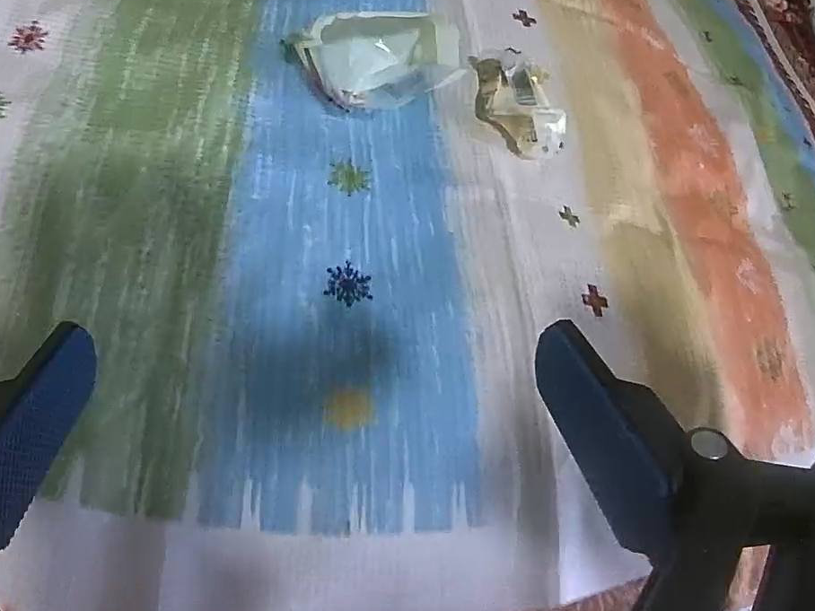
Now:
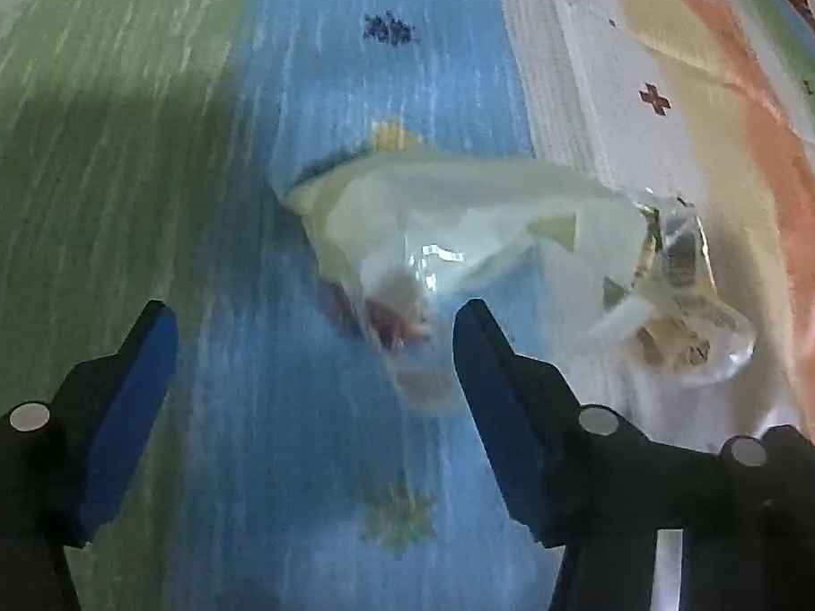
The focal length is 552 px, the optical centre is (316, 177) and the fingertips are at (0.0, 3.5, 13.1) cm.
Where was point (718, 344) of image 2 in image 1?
[540, 123]
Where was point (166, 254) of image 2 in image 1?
[234, 59]
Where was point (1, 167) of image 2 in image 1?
[148, 26]
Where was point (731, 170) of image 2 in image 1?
[591, 65]
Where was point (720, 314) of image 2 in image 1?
[546, 111]
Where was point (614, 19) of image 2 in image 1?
out of view
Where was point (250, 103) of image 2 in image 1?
[272, 7]
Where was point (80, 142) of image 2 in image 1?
[188, 19]
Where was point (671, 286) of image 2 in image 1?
[518, 103]
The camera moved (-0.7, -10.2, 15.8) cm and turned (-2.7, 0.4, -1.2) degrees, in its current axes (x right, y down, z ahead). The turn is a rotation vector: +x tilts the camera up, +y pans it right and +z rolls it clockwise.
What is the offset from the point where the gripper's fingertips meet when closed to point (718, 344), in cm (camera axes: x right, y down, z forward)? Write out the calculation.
Match in image 1: (540, 123)
Lens distortion: too large to triangulate
Estimated depth ≈ 15.1 cm
Right of the camera ≈ 14.3 cm
Down from the camera ≈ 5.9 cm
Offset = (right, down, depth) - fingertips = (14.3, 5.9, 15.1) - (0.0, 3.5, 13.1) = (14.3, 2.4, 2.0) cm
Between the fingers? no
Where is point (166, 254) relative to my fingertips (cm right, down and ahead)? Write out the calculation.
Match in image 1: (234, 59)
Lens distortion: small
Without the rotation = (234, 59) rotated by (2.7, -0.4, 1.2) degrees = (232, 30)
Shift in y = 30 - 254 = -224 px
Pixels from centre = 30 - 177 = -147 px
Depth = (focal length × move down - pixels from centre × move ahead) / shift = (552 × (-10.2) - (-147) × 15.8) / (-224) = (-5630.4 - (-2322.6)) / (-224) = -3307.8 / (-224) = 14.8 cm
Right of the camera ≈ -4.2 cm
Down from the camera ≈ 2.1 cm
Offset = (right, down, depth) - fingertips = (-4.2, 2.1, 14.8) - (0.0, 3.5, 13.1) = (-4.2, -1.4, 1.7) cm
Between the fingers? no
